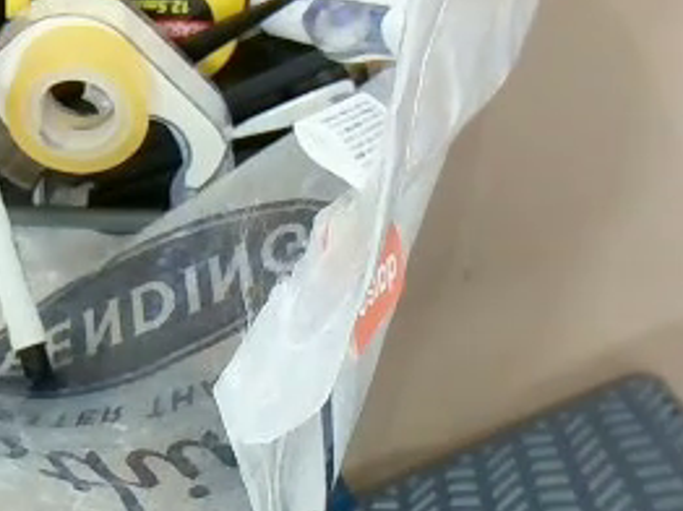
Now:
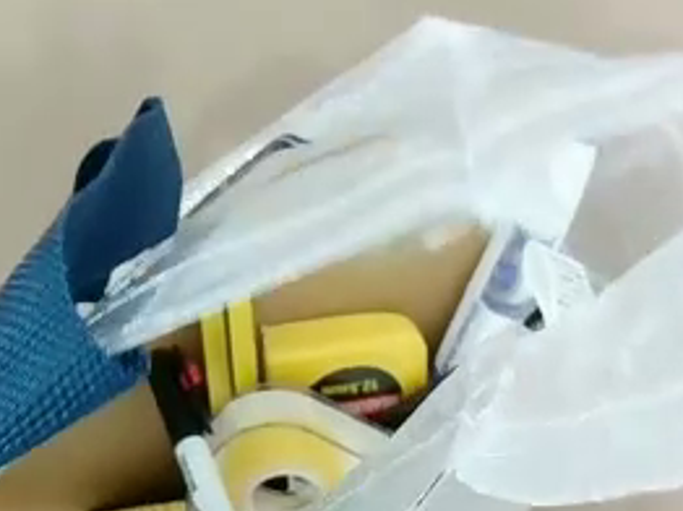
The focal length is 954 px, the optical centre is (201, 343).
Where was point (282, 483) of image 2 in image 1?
[77, 89]
